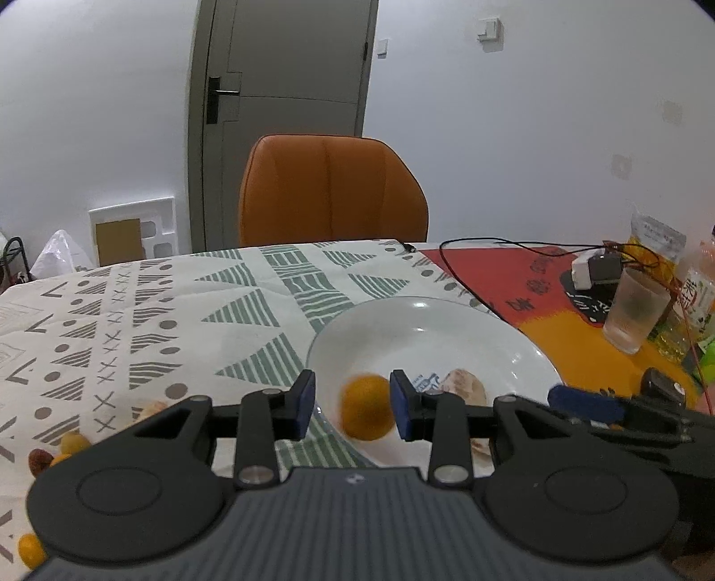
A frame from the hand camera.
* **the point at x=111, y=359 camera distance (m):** 0.23
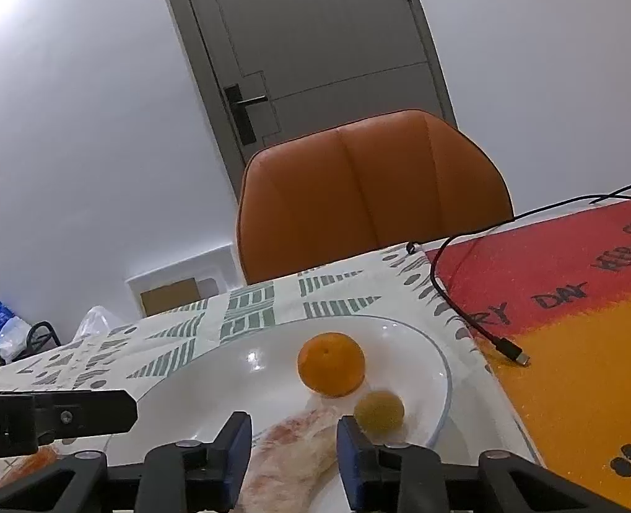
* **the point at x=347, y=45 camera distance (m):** 1.60
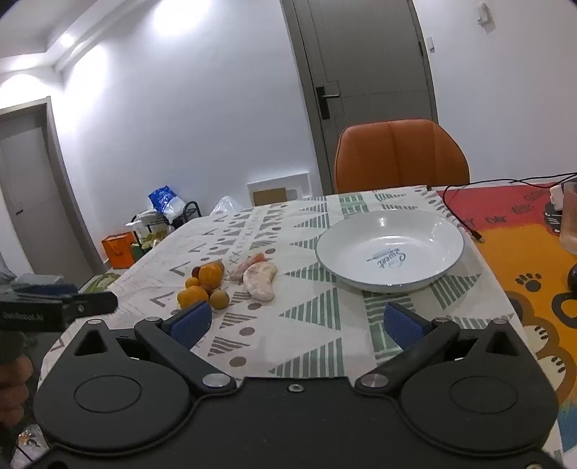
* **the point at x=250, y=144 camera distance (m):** 1.82
